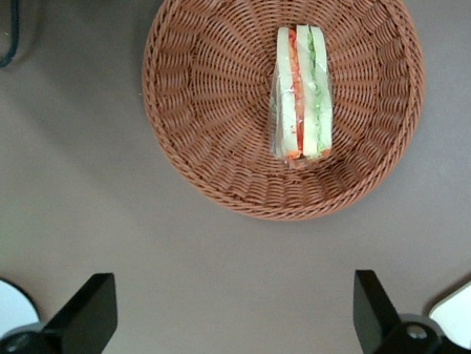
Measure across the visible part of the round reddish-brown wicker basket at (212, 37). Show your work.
Real size ≈ 29.0 cm
Edges: (144, 78), (423, 78)
Apparent size = 423 − 144 = 279 px
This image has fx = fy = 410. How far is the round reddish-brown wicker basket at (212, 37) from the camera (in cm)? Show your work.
Depth = focal length × real size / apparent size = 410 × 29.0 / 279 = 42.6 cm
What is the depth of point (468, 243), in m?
0.515
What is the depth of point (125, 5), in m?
0.466
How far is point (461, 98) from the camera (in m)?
0.473
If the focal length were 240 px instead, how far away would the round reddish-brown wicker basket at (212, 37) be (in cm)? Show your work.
Depth = focal length × real size / apparent size = 240 × 29.0 / 279 = 24.9 cm
